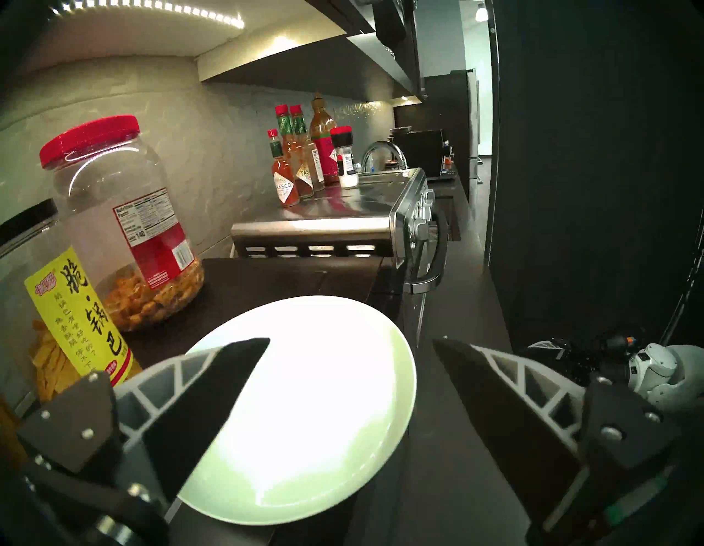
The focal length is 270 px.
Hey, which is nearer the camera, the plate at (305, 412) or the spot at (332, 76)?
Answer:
Going with the plate at (305, 412).
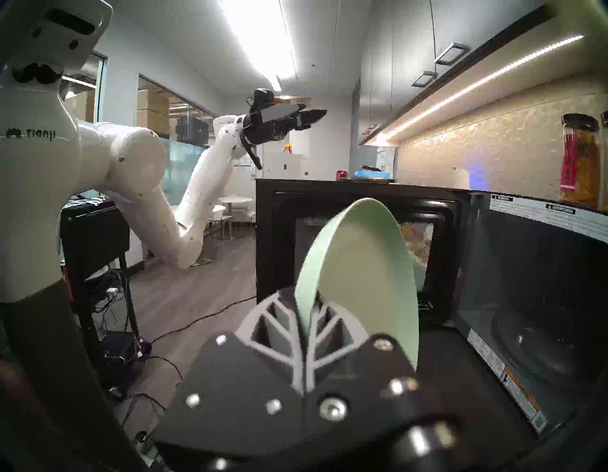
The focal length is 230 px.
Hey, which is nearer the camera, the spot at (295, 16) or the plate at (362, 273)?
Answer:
Going with the plate at (362, 273).
